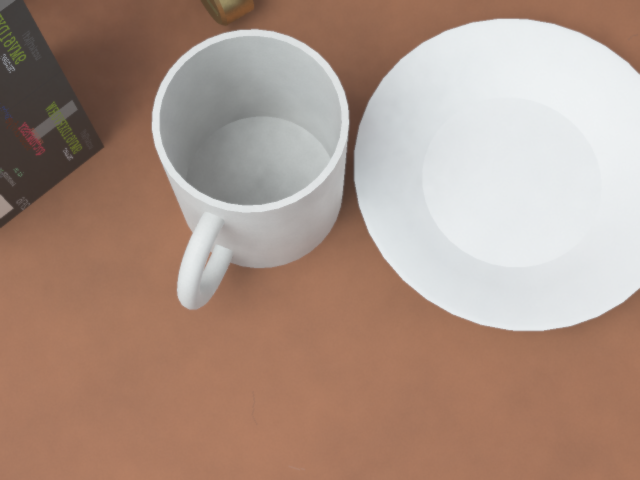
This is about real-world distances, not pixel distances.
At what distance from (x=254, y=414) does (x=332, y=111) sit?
150 mm

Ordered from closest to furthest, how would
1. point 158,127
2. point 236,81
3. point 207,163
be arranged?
point 158,127, point 236,81, point 207,163

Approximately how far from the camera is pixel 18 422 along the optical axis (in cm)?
48.1

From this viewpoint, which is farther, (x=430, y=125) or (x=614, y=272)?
(x=430, y=125)

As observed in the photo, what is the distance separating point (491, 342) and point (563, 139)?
114mm

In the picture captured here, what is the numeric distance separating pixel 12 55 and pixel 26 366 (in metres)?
0.165

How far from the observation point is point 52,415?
48.2cm

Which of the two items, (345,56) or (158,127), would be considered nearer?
(158,127)

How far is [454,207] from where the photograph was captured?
508 mm

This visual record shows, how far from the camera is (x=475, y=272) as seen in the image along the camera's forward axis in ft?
1.623

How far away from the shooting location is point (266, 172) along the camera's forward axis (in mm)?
512

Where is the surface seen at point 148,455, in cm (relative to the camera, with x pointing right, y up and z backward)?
(-8.2, -10.3, -47.7)

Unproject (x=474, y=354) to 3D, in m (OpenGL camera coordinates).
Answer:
(0.076, -0.056, -0.492)

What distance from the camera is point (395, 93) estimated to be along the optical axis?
0.509 metres

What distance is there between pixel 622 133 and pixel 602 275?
77 mm

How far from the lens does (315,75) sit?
446mm

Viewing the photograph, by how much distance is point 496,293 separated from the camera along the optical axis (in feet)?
1.598
